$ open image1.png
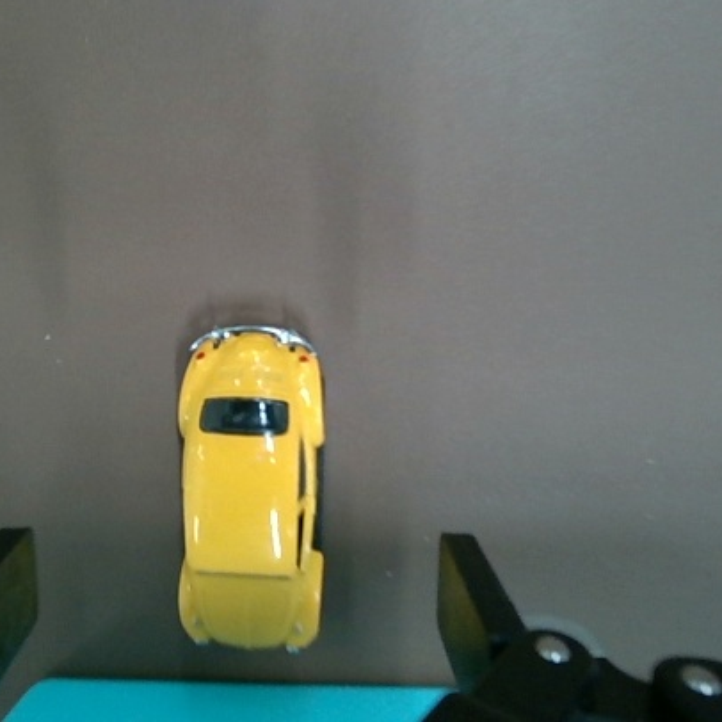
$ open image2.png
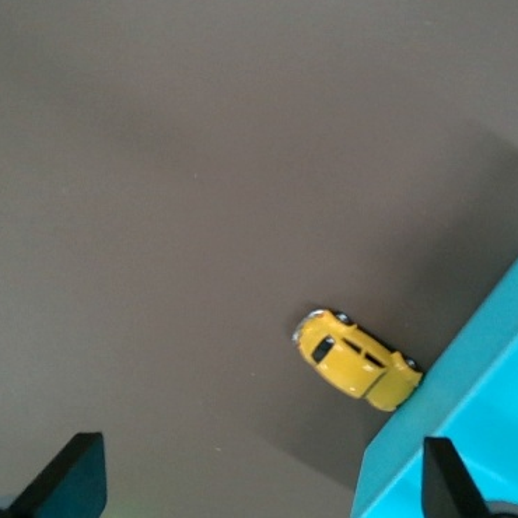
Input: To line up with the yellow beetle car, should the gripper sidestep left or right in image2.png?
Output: right
